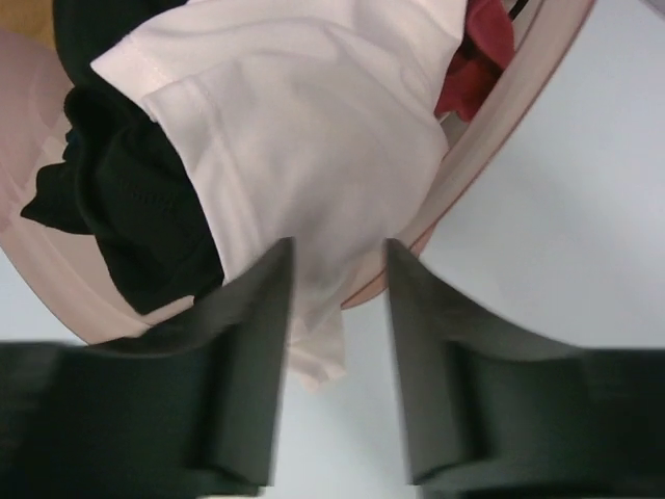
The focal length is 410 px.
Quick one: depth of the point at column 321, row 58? 160mm
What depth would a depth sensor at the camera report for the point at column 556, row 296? 264mm
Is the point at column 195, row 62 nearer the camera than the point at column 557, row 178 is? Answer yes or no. yes
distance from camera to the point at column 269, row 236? 165mm
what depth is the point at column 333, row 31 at 160mm
